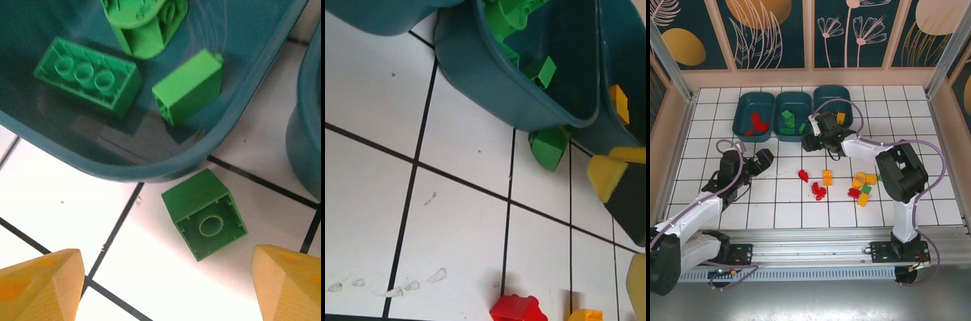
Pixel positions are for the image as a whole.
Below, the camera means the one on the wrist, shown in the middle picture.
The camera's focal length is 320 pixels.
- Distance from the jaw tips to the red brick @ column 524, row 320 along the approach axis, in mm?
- 75 mm
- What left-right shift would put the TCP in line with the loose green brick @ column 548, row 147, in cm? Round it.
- right by 8 cm
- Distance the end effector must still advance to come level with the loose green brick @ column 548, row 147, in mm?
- 210 mm
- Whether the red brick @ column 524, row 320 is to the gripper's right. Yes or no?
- yes
